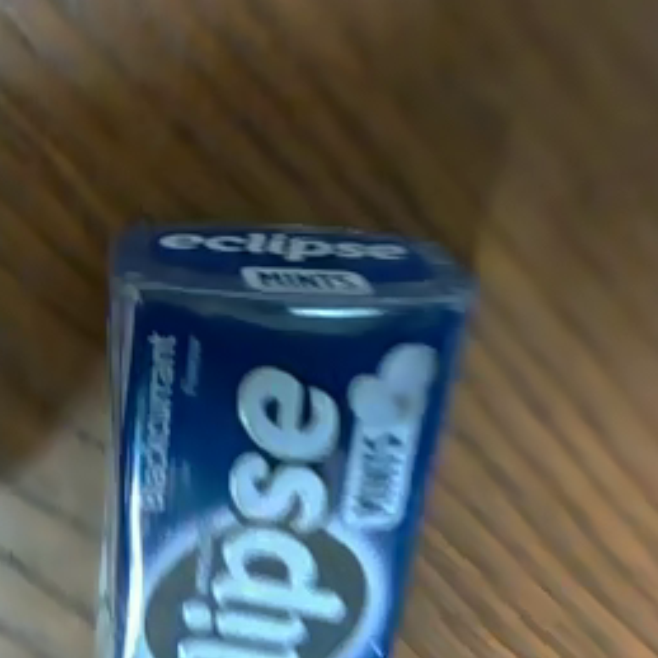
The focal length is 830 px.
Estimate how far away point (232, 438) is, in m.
0.087
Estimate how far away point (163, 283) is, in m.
0.082
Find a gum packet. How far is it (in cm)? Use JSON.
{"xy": [280, 506], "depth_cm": 9.1}
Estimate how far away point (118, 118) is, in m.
0.095
